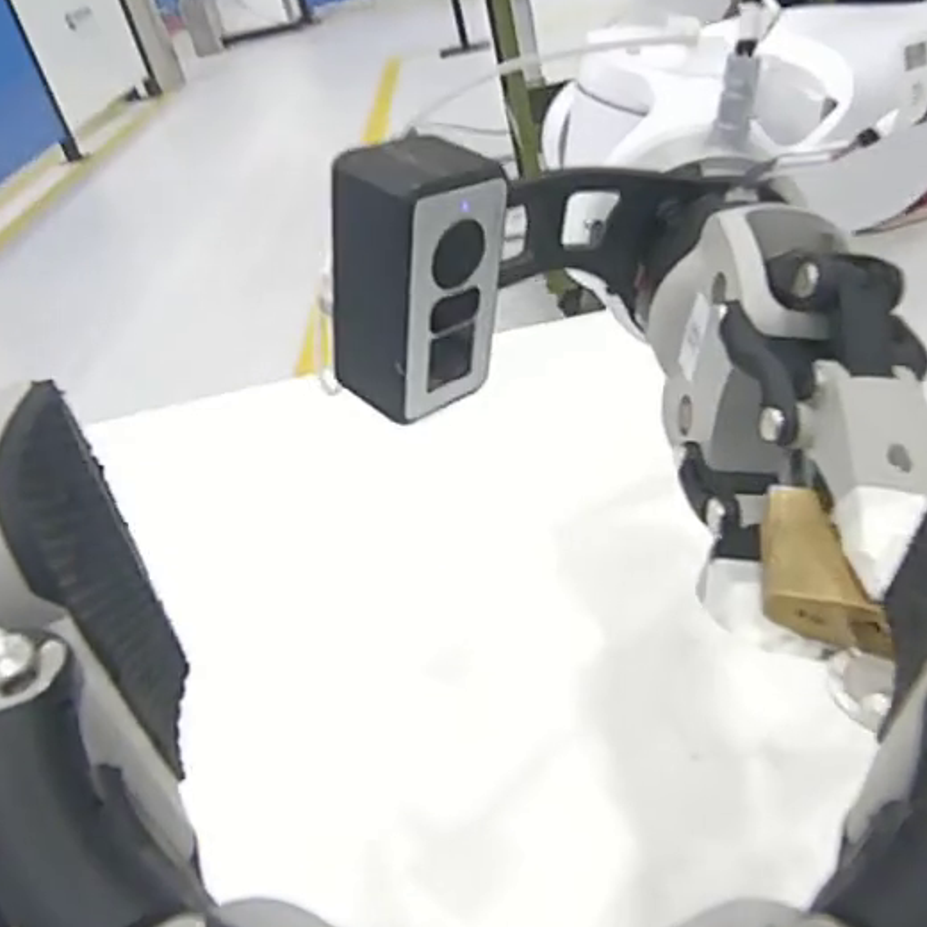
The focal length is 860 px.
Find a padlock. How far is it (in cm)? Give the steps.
Location: (808, 569)
Opposite edges: (767, 498), (843, 652)
Size in the image = sqrt((843 - 767)**2 + (652 - 498)**2) = 172 px
Physical size ~ 3.4 cm
Distance = focal length * physical size / size in the image = 860 * 3.4 / 172 = 17.0 cm
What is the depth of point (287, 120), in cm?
412.9
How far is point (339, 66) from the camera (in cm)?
489.5
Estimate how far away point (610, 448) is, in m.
0.583
